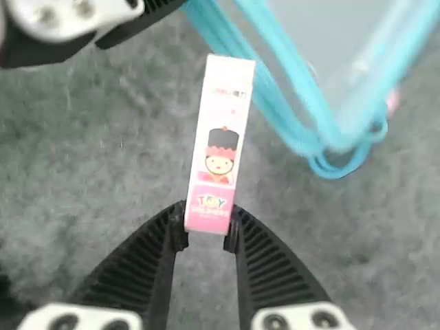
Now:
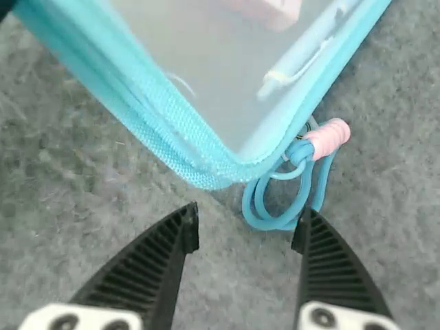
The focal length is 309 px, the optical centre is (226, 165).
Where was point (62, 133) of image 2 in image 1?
[140, 65]
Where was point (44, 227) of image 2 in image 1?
[111, 141]
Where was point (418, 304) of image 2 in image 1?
[401, 267]
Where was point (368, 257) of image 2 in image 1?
[369, 219]
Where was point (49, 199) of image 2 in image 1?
[120, 119]
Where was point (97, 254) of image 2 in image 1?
[150, 172]
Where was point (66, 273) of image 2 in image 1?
[123, 182]
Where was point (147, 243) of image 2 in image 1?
on the gripper
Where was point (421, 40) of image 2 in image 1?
out of view
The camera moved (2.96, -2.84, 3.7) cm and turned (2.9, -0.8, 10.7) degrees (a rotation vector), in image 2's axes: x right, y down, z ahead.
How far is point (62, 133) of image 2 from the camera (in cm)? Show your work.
Same point in image 1: (140, 65)
Lens distortion: small
With the camera's turn undone = (140, 65) rotated by (-2.9, 0.8, -10.7) degrees = (130, 99)
Parallax in x = 130 - 62 = 68 px
Pixels from centre = 130 - 226 = -96 px
Depth = (focal length * move right - pixels from centre * move ahead) / parallax = (309 * 2.96 - (-96) * 3.7) / 68 = (914.64 - (-355.2)) / 68 = 1269.84 / 68 = 18.7 cm
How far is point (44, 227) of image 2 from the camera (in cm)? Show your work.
Same point in image 1: (111, 141)
Lens distortion: small
With the camera's turn undone = (111, 141) rotated by (-2.9, 0.8, -10.7) degrees = (115, 178)
Parallax in x = 115 - 44 = 71 px
Pixels from centre = 115 - 226 = -111 px
Depth = (focal length * move right - pixels from centre * move ahead) / parallax = (309 * 2.96 - (-111) * 3.7) / 71 = (914.64 - (-410.7)) / 71 = 1325.34 / 71 = 18.7 cm
